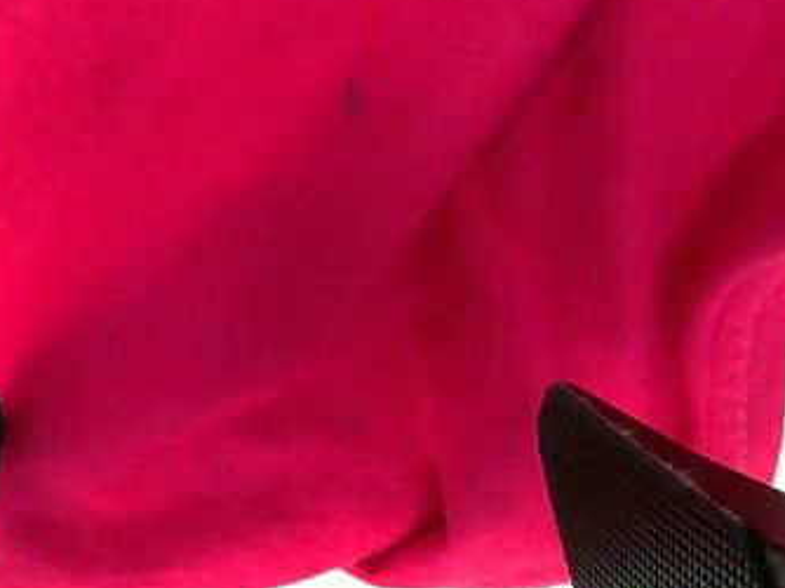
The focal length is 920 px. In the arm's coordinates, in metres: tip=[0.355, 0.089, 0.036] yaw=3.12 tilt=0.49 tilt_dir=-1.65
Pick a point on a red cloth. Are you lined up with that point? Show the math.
Red cloth: at (273, 95)
Going straight down, the gripper lands at: (263, 386)
Error right in the image ≈ 0.002 m
Error up in the image ≈ 0.046 m
Image right, in the arm's axes = (cos(yaw), sin(yaw)) = (cos(3.12), sin(3.12)) = (-1.000, 0.022)
Image up, in the arm's axes = (-sin(yaw), cos(yaw)) = (-0.022, -1.000)
Move = error right * image right + error up * image up = 0.002 * (-1.000, 0.022) + 0.046 * (-0.022, -1.000) = (-0.003, -0.046) m
Target = tip + move = (0.355, 0.089) + (-0.003, -0.046) = (0.352, 0.043) m
Distance to move = sqrt((-0.003)^2 + (-0.046)^2) = 0.046 m
Lined up (within 0.02 m)? 0.046 >= 0.02, so no
